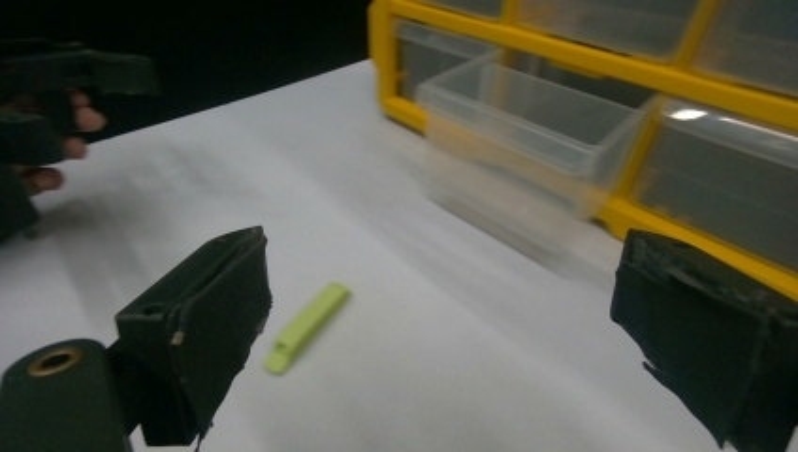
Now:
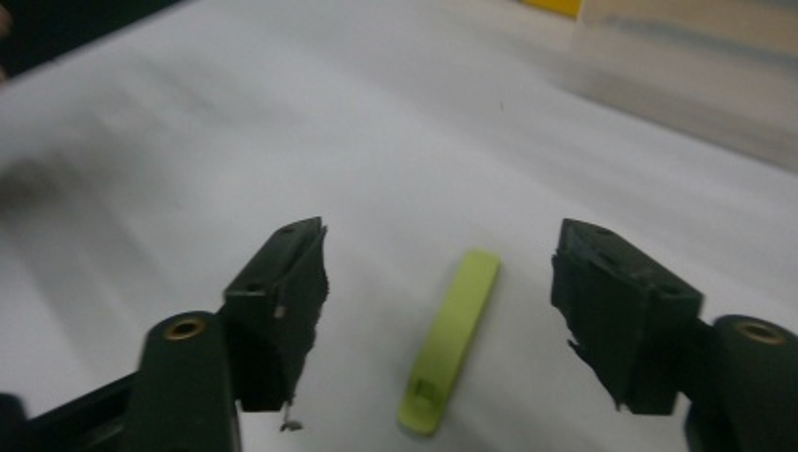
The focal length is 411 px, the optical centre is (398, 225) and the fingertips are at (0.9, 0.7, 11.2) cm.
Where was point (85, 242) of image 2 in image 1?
[105, 253]
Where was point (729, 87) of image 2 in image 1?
[520, 209]
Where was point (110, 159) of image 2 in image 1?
[133, 205]
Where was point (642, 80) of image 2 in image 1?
[476, 196]
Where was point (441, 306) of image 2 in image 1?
[303, 306]
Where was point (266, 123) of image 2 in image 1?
[238, 196]
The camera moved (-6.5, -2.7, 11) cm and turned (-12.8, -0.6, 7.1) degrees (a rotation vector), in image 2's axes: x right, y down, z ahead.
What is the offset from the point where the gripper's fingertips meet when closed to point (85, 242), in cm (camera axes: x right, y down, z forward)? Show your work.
In image 1: (105, 253)
Lens distortion: small
Corrected for the turn = (105, 253) rotated by (12.8, 0.6, -7.1) degrees = (111, 197)
Shift in y = 197 - 242 = -45 px
Pixels from centre = 197 - 225 = -28 px
Depth = (focal length × move down - pixels from centre × move ahead) / shift = (411 × (-2.7) - (-28) × 11) / (-45) = (-1109.7 - (-308)) / (-45) = -801.7 / (-45) = 17.8 cm
Right of the camera = (x - centre x) × depth / focal length = (85 - 398) × 17.8 / 411 = -13.6 cm
Down from the camera = (y - centre y) × depth / focal length = (242 - 225) × 17.8 / 411 = 0.7 cm
From the fingertips = (right, down, depth) - fingertips = (-13.6, 0.7, 17.8) - (0.9, 0.7, 11.2) = (-14.5, 0.0, 6.6) cm
Would closing now pinch that exact spot? no
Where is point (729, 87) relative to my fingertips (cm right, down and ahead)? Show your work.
In image 1: (520, 209)
Lens distortion: small
Corrected for the turn = (520, 209) rotated by (12.8, 0.6, -7.1) degrees = (521, 98)
Shift in x = 521 - 729 = -208 px
Pixels from centre = 521 - 398 = 123 px
Depth = (focal length × move right - pixels from centre × move ahead) / shift = (411 × (-6.5) - 123 × 11) / (-208) = (-2671.5 - 1353) / (-208) = -4024.5 / (-208) = 19.3 cm
Right of the camera ≈ 15.7 cm
Down from the camera ≈ -6.6 cm
From the fingertips = (right, down, depth) - fingertips = (15.7, -6.6, 19.3) - (0.9, 0.7, 11.2) = (14.8, -7.3, 8.1) cm
Would closing now pinch that exact spot? no
